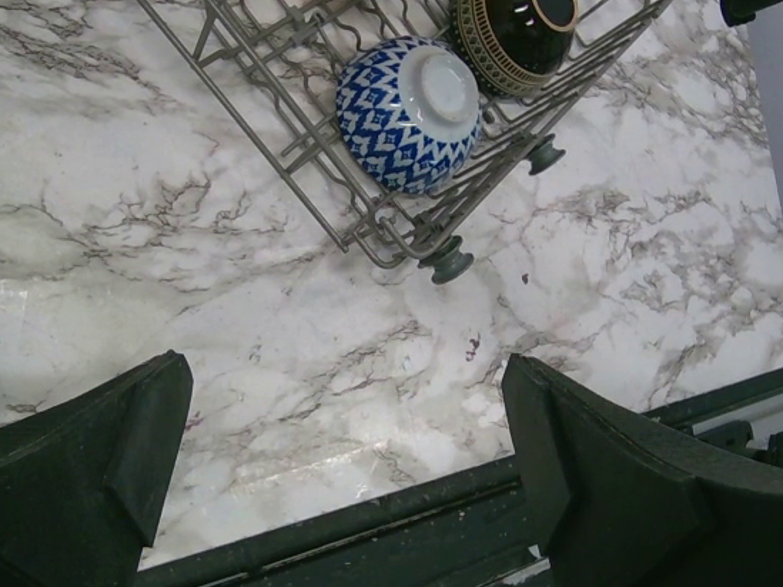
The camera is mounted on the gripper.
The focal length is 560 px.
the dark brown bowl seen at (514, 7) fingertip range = 38 centimeters.
